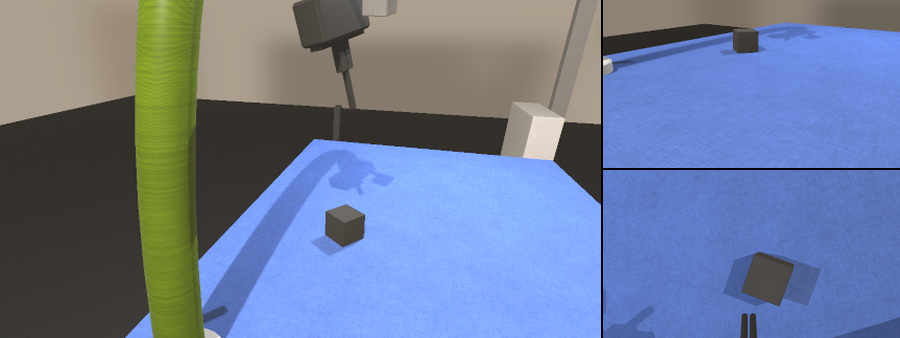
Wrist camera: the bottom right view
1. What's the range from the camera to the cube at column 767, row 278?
0.313 m.
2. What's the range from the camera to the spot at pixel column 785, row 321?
0.362 m.
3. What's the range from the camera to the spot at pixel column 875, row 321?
0.343 m.
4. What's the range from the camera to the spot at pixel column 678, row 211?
0.378 m.
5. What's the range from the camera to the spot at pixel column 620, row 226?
0.395 m.
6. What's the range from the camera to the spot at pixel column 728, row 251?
0.370 m.
